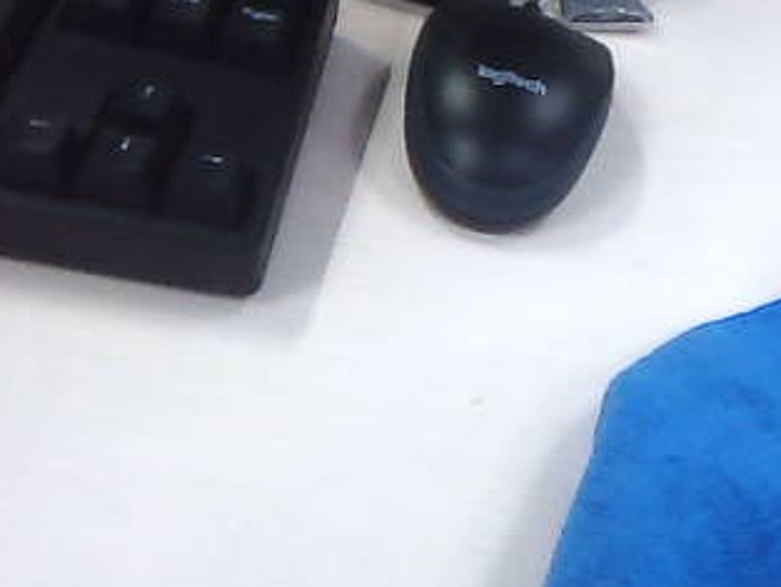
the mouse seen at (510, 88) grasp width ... 5.9 cm
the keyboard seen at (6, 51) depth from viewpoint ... 28.1 cm
